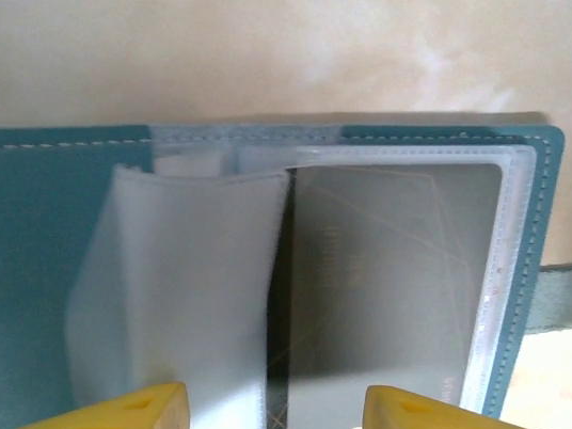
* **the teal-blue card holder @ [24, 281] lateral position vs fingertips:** 5.6 cm left
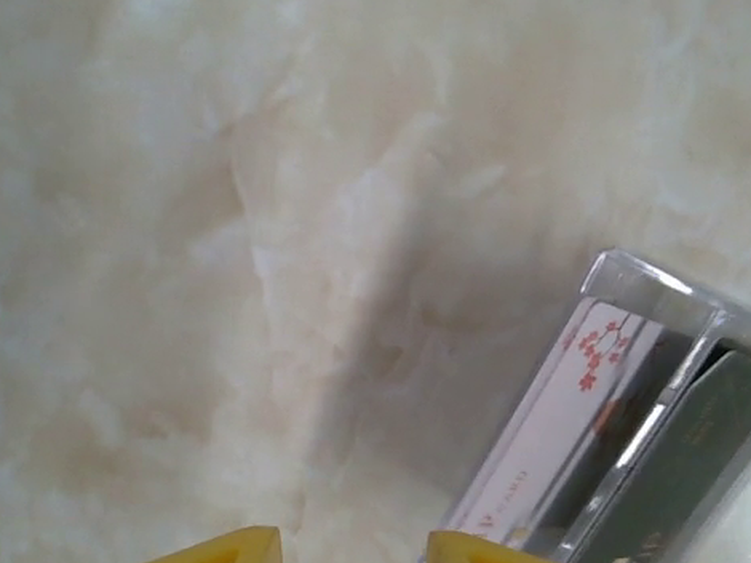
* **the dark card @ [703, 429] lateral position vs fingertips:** 9.2 cm right
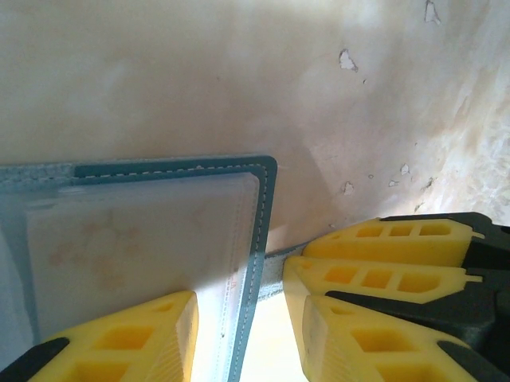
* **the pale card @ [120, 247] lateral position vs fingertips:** 3.4 cm left
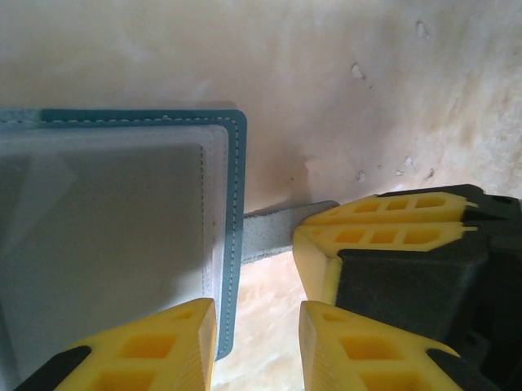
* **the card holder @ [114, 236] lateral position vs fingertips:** 4.0 cm left
